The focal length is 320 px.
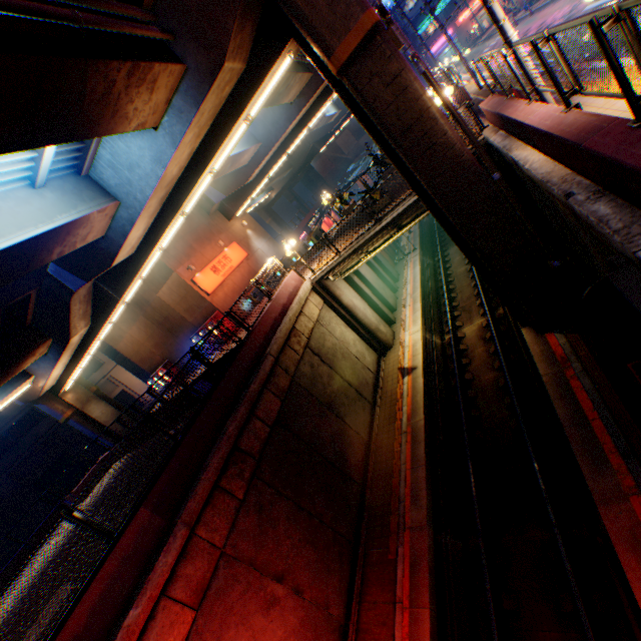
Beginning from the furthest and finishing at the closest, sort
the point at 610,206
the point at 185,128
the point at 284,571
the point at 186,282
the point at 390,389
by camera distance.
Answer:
the point at 186,282 > the point at 390,389 > the point at 185,128 > the point at 284,571 > the point at 610,206

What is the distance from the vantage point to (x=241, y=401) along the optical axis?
34.5 feet

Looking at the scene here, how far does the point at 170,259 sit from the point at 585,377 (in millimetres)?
22654

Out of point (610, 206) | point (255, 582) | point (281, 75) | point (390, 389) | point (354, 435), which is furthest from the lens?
point (390, 389)

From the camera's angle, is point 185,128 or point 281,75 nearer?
point 185,128

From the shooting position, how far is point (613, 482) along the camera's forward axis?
738 cm

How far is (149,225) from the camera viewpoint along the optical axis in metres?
13.6

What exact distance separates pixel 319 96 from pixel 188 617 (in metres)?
26.1

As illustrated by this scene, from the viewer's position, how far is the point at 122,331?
2670cm

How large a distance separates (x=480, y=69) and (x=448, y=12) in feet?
171

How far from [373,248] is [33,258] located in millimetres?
14012

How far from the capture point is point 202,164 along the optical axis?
1173cm

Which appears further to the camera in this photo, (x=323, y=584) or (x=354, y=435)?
(x=354, y=435)

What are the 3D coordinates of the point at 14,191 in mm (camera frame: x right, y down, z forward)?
(-8928, -3755, 9352)

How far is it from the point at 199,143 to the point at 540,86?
1002 cm

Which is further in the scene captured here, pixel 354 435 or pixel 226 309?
pixel 226 309

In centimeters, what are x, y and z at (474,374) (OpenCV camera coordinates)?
(688, 240, 1435)

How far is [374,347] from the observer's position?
1828 centimetres

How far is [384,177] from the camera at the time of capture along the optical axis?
2088cm

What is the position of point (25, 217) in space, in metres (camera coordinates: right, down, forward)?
(-8.48, -2.95, 9.21)

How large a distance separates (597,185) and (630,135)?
1139 millimetres

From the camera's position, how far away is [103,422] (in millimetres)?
26094

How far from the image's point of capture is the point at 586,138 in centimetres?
443
